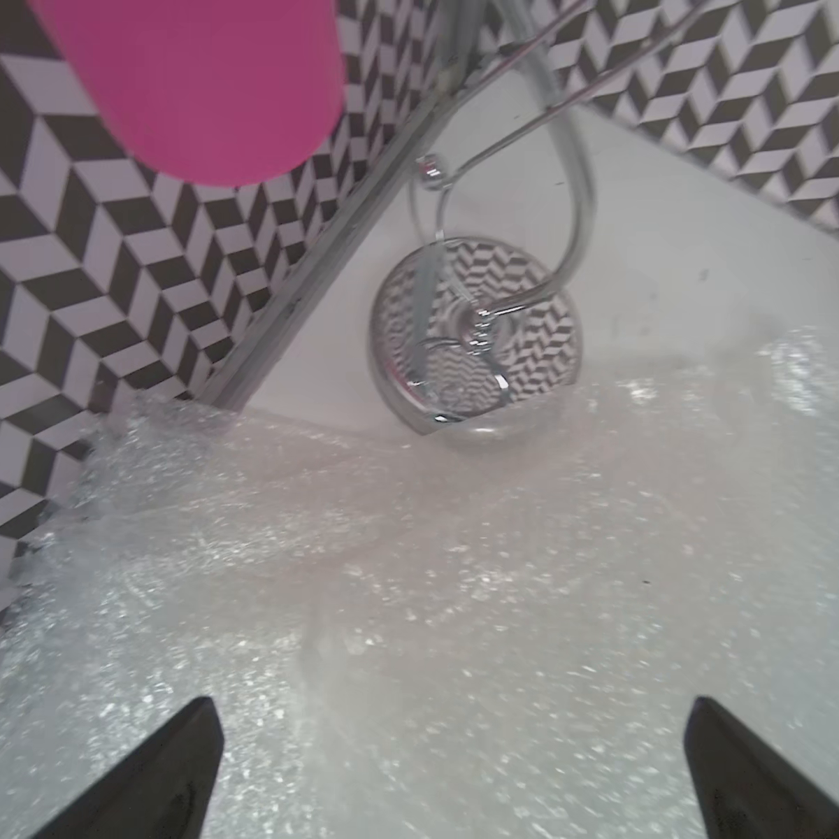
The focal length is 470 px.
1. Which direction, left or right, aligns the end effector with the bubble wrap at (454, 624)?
I'm going with right.
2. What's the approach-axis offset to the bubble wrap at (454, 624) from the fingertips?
That'd be 0.132 meters.
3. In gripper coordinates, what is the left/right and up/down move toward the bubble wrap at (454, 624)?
Move 0.027 meters to the right and 0.127 meters down.
